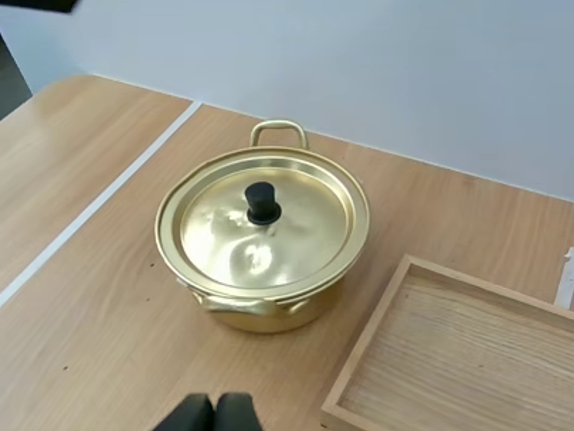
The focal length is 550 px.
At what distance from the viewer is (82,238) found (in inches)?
21.31

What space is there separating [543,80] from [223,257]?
0.987 feet

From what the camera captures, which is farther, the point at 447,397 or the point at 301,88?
the point at 301,88

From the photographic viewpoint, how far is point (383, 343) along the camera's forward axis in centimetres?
42.4

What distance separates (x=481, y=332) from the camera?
1.388 feet

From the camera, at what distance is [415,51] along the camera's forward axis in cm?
50.5

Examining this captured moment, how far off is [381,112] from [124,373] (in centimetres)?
35.3

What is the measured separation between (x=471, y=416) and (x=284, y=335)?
15.5cm

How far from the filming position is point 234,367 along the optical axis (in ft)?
1.398

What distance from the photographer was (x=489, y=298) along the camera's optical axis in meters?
0.438

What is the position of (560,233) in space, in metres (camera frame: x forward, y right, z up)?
(0.500, 0.249, -0.017)

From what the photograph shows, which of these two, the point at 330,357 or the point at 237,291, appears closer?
the point at 237,291

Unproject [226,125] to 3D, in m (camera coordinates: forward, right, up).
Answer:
(0.657, -0.072, 0.104)

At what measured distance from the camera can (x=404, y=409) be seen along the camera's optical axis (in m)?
0.383

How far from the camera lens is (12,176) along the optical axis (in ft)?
2.038

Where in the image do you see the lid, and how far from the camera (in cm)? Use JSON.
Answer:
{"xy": [264, 223], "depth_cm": 42.7}

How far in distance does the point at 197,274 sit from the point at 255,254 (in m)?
0.046

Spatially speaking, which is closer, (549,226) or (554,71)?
(554,71)
